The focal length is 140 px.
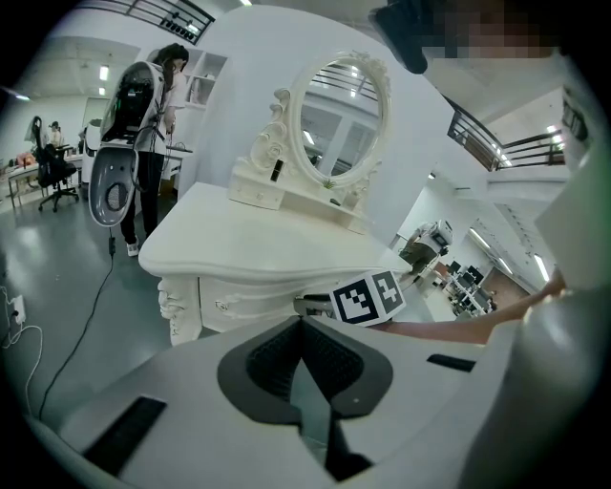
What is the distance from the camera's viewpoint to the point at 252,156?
1.454ft

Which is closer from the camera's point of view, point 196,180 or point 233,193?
point 233,193

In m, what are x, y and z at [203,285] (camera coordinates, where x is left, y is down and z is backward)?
(0.166, 0.068, -0.209)

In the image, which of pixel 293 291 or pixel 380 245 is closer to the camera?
pixel 293 291

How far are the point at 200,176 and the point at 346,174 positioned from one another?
5.288 ft

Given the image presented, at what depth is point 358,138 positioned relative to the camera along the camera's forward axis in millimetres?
621

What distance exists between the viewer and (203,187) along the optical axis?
1.370 ft

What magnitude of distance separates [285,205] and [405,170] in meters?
0.878

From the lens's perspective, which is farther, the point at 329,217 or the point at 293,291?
the point at 329,217

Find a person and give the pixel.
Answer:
(151, 181)

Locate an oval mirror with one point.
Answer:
(339, 120)

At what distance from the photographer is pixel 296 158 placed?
0.510 meters

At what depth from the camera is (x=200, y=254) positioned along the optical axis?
0.188 metres

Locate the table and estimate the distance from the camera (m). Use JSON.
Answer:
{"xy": [267, 253], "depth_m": 0.262}

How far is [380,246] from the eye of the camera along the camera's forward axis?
0.721 meters

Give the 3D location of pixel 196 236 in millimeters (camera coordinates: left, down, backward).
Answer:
(184, -14, -215)

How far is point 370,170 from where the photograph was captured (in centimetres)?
69.3

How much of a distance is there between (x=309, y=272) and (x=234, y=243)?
0.150 m

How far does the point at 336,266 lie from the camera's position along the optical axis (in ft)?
1.069

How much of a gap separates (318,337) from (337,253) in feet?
1.085
